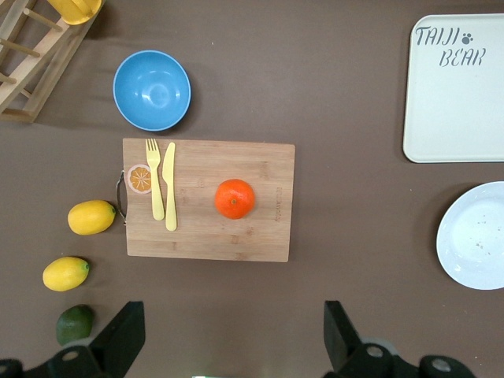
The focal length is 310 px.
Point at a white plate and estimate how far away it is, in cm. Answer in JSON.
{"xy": [471, 227], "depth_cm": 62.0}
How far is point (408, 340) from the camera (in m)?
0.67
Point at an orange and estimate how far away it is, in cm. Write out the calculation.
Location: (235, 197)
Endpoints: (217, 190), (252, 207)
Size in pixels = √((252 − 217)² + (207 − 190)²) = 39 px
True size ≈ 7.1 cm
Depth = focal length × true size ÷ size in pixels = 310 × 7.1 ÷ 39 = 56.4 cm
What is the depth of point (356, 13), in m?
0.55
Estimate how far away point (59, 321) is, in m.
0.61
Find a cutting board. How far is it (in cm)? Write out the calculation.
Location: (257, 236)
Endpoints: (128, 196), (291, 203)
Size in pixels = √((291 − 128)² + (203 − 196)²) = 163 px
True size ≈ 32.3 cm
Depth = focal length × true size ÷ size in pixels = 310 × 32.3 ÷ 163 = 61.4 cm
